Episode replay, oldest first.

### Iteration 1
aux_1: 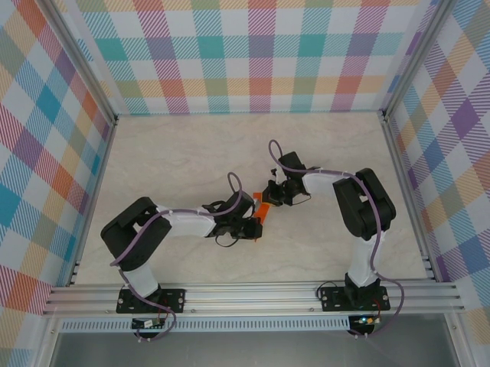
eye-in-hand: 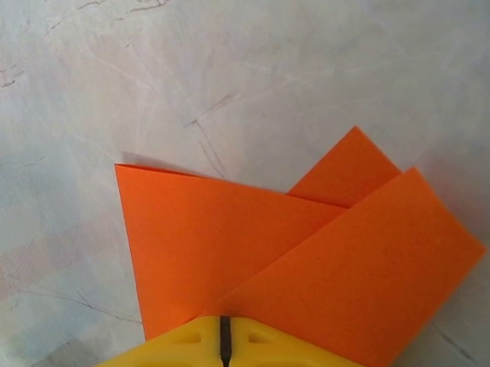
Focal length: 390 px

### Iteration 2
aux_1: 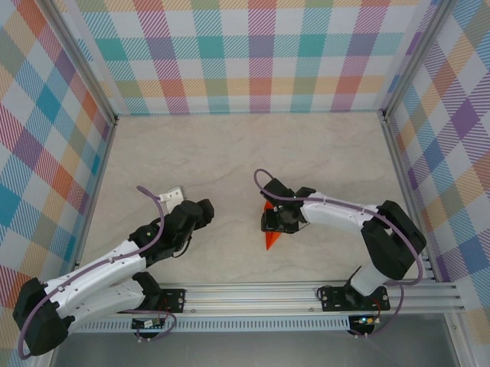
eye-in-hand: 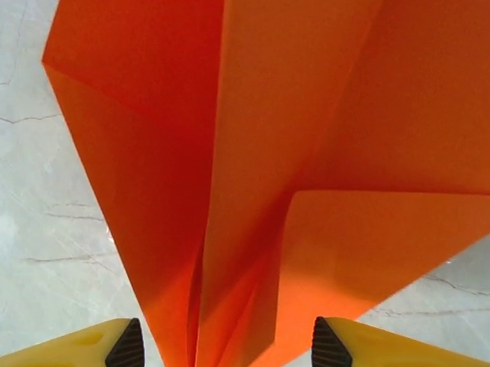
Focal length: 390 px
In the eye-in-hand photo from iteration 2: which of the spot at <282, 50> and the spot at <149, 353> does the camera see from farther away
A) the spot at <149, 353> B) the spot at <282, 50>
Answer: A
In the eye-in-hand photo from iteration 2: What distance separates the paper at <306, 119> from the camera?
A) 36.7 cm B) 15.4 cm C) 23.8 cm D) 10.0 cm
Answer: D
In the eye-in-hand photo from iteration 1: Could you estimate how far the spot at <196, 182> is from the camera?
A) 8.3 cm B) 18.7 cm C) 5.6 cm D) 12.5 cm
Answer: A
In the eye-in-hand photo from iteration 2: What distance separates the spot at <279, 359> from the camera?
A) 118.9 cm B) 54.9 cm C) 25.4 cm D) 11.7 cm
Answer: D
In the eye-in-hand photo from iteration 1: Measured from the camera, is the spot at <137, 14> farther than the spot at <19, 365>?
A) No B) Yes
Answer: A
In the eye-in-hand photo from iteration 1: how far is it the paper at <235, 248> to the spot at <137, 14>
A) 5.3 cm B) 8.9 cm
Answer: A
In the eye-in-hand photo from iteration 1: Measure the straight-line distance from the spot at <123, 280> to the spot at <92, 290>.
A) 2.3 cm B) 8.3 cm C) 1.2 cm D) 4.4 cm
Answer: A
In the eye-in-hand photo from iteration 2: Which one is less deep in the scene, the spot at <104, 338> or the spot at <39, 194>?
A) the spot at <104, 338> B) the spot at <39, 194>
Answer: A
